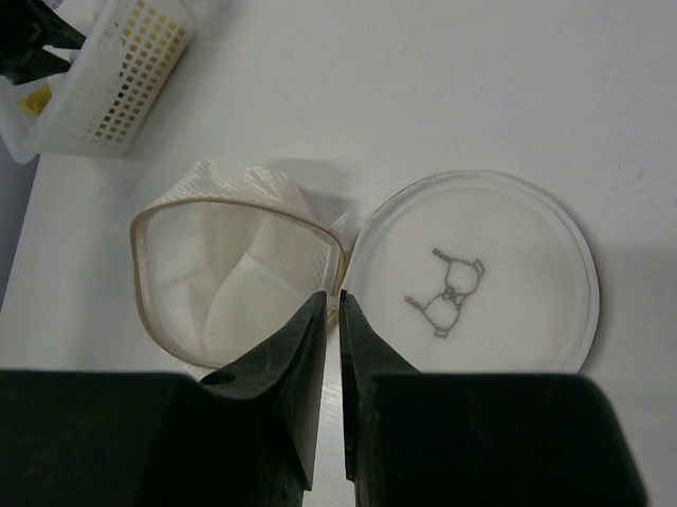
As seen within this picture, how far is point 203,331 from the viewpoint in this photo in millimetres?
325

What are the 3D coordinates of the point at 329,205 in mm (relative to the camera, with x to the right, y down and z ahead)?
(-14, -37, 335)

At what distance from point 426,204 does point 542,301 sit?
0.321 feet

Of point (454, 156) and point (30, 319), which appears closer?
point (454, 156)

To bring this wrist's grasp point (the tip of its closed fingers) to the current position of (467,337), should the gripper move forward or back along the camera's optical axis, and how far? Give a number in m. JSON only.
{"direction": "forward", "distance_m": 0.110}

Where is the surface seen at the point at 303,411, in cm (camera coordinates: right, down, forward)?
(-1.0, 3.6, 9.2)

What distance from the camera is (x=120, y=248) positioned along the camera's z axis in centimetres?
49.0

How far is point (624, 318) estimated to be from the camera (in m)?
0.218

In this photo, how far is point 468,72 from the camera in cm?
29.1

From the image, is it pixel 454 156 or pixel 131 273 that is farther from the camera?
pixel 131 273

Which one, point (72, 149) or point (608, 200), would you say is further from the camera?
point (72, 149)

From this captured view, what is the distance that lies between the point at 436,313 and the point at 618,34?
0.200 metres

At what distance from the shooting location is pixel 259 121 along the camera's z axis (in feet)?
1.301

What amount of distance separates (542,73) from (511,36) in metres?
0.038

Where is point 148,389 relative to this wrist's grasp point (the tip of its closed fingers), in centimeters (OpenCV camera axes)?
(-1.1, -0.7, -11.6)

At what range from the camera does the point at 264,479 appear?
0.211ft

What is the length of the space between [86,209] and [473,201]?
0.514 metres

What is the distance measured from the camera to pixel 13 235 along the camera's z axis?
0.670m

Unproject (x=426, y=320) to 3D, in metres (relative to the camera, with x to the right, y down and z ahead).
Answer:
(0.053, 0.046, 0.275)

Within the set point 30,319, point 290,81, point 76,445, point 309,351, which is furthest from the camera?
point 30,319

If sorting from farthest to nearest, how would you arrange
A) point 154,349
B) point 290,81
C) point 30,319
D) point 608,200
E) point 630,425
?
point 30,319 > point 154,349 > point 290,81 > point 608,200 > point 630,425

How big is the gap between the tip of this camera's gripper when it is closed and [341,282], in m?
0.162

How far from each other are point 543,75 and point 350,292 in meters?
0.193

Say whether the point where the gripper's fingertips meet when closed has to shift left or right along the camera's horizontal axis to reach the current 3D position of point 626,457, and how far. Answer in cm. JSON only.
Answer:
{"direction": "right", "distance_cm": 2.6}

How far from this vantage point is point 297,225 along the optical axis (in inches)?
11.86

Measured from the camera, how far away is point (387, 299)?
0.292 metres

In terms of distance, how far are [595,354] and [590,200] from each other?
0.086 meters
